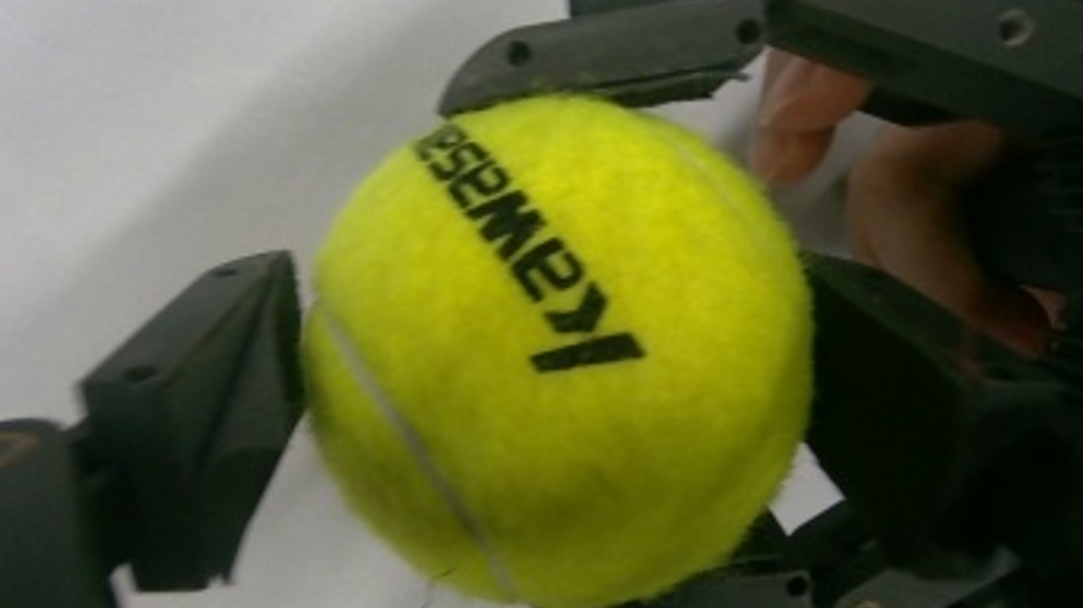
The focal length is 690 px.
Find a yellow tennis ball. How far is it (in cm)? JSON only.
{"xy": [558, 330], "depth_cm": 7.7}
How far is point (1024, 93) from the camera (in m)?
0.090
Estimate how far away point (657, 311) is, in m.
0.077
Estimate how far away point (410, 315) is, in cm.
8.0
